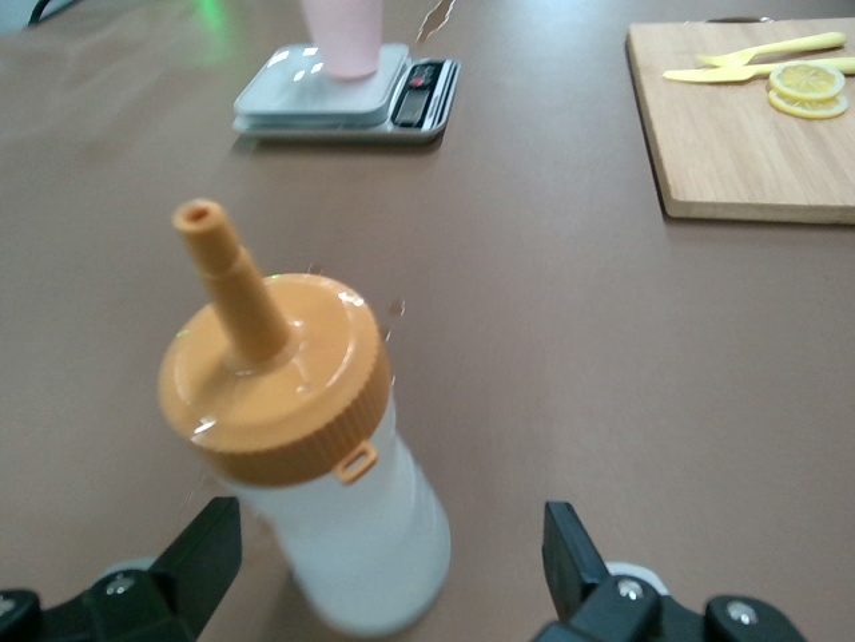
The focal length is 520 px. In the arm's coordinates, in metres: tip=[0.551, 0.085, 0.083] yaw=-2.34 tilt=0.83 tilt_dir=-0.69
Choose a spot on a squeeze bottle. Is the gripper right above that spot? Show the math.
Squeeze bottle: at (314, 454)
Spot straight below the gripper: (396, 511)
Offset right in the picture ≈ -0.009 m
Offset up in the picture ≈ -0.008 m, after correcting for the viewing angle (in raw pixels, the point is above the landing spot)
Picture right, in the arm's axes = (cos(yaw), sin(yaw)) = (cos(-2.34), sin(-2.34)) = (-0.696, -0.718)
Picture up, in the arm's axes = (-sin(yaw), cos(yaw)) = (0.718, -0.696)
Move = offset right × picture right + offset up × picture up = -0.009 × (-0.696, -0.718) + (-0.008) × (0.718, -0.696) = (0.001, 0.012) m
Target = tip + move = (0.551, 0.085) + (0.001, 0.012) = (0.552, 0.097) m
Length of the move = √(0.001² + 0.012²) = 0.012 m
Lined up (within 0.02 m)? 0.012 < 0.02, so yes
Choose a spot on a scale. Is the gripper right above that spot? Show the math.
Scale: at (344, 94)
Spot straight below the gripper: (396, 511)
Offset right in the picture ≈ -0.068 m
Offset up in the picture ≈ 0.415 m
Picture right, in the arm's axes = (cos(yaw), sin(yaw)) = (cos(-2.34), sin(-2.34)) = (-0.696, -0.718)
Picture up, in the arm's axes = (-sin(yaw), cos(yaw)) = (0.718, -0.696)
Move = offset right × picture right + offset up × picture up = -0.068 × (-0.696, -0.718) + 0.415 × (0.718, -0.696) = (0.345, -0.240) m
Target = tip + move = (0.551, 0.085) + (0.345, -0.240) = (0.896, -0.155) m
Length of the move = √(0.345² + (-0.240)²) = 0.420 m
Lined up (within 0.02 m)? 0.420 ≥ 0.02, so no
